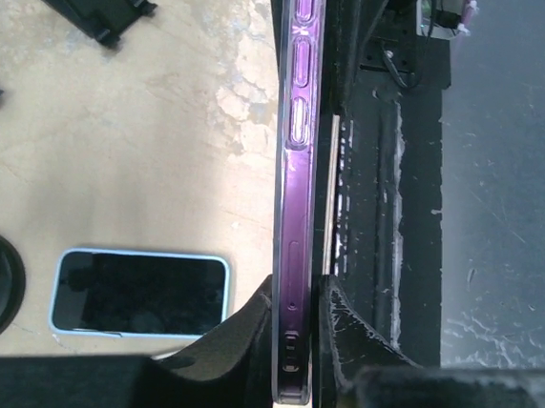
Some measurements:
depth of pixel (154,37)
~45.9 cm
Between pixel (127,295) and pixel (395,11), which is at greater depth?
Pixel (395,11)
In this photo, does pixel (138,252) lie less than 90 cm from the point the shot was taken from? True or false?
True
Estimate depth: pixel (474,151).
~43.1 cm
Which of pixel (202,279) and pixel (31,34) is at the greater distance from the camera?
Pixel (31,34)
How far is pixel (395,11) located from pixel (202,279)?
~36.3 cm
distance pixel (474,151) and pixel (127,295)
~38.3 cm
